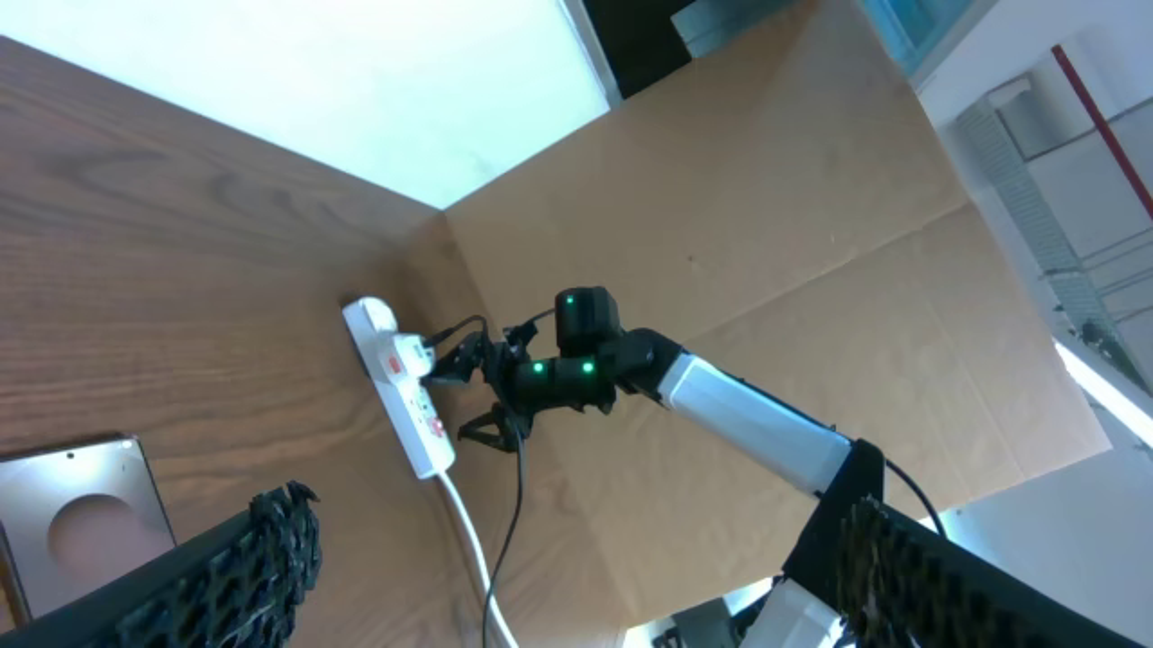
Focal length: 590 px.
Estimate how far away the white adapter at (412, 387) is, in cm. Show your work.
Actual size ≈ 20.4 cm
Edges: (370, 298), (450, 465)
Apparent size = √((450 − 370)² + (465 − 298)²) = 185 px
Distance from the camera = focal length × actual size ÷ apparent size = 590 × 20.4 ÷ 185 = 65.1 cm
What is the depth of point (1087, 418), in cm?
83.3
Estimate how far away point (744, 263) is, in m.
0.945
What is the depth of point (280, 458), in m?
0.466
